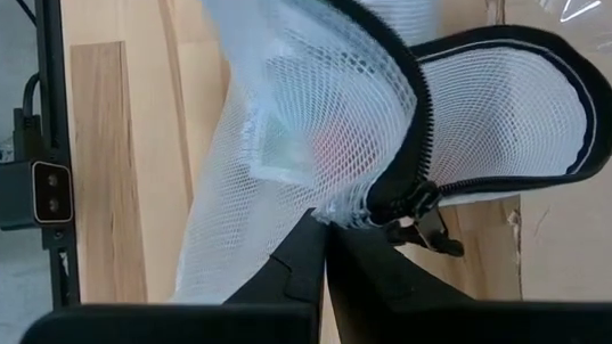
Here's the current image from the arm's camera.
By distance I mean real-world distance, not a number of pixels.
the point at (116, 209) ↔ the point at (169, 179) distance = 2 inches.
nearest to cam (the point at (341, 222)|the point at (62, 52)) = The point at (341, 222).
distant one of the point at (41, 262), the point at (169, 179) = The point at (41, 262).
